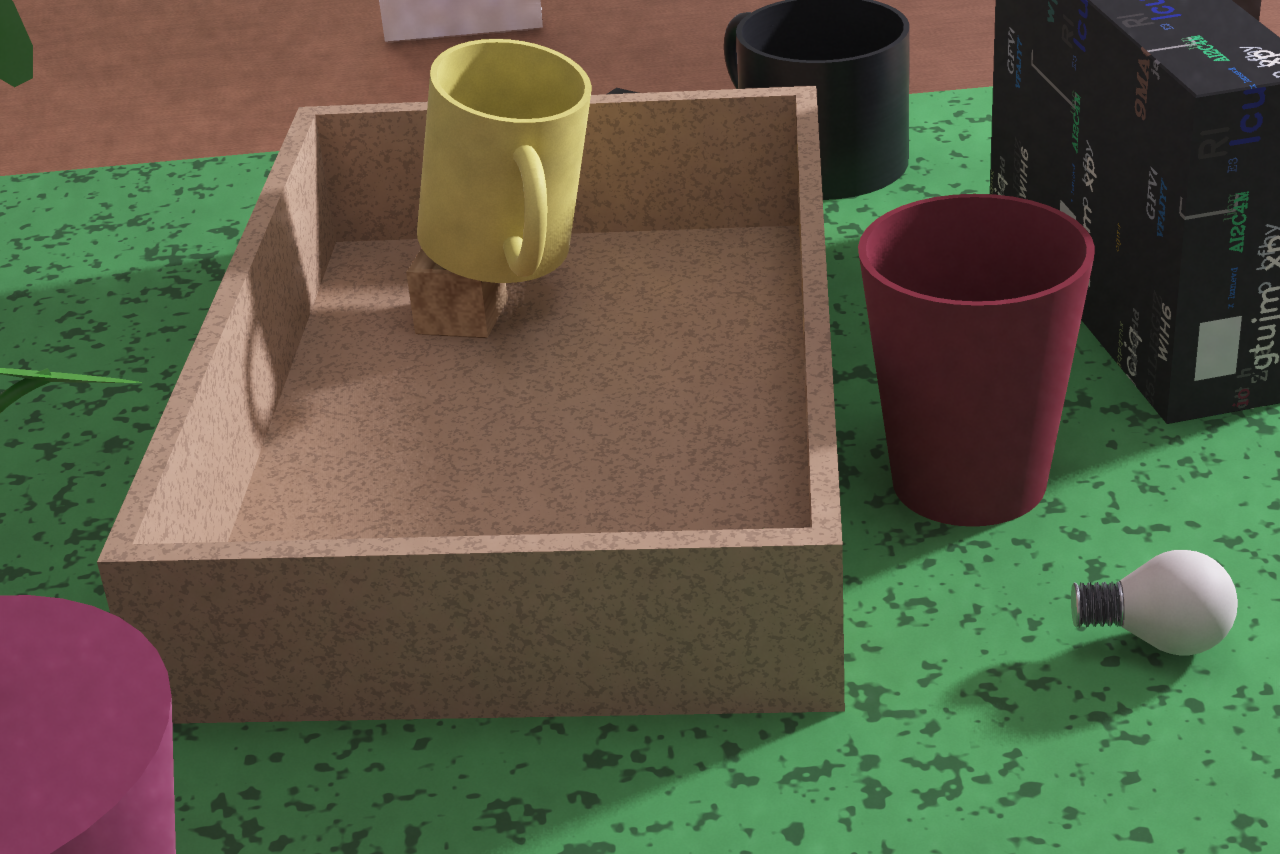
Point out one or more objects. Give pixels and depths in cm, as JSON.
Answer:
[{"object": "mug", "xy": [502, 159], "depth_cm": 90.7}, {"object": "bulb", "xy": [1164, 602], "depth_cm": 73.4}]

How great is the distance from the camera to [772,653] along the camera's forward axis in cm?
72.8

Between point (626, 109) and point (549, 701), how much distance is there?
0.38 metres

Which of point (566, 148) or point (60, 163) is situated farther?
point (60, 163)

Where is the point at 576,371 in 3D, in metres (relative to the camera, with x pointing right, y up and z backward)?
(-0.029, 0.025, -0.944)

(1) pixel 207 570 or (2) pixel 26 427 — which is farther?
(2) pixel 26 427

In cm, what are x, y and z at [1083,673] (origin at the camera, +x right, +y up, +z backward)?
(16.2, -9.0, -75.0)

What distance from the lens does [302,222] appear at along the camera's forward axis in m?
0.99

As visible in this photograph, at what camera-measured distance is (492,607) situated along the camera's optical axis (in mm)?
722

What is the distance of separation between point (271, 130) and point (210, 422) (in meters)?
2.10

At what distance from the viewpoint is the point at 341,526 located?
0.85 metres

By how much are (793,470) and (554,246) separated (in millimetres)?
170

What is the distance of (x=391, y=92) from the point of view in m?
2.94

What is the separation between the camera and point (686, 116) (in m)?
1.02

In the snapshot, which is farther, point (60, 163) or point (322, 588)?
point (60, 163)

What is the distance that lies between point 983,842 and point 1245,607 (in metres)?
0.16

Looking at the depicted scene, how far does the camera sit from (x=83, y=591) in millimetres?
832

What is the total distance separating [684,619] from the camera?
2.366 feet
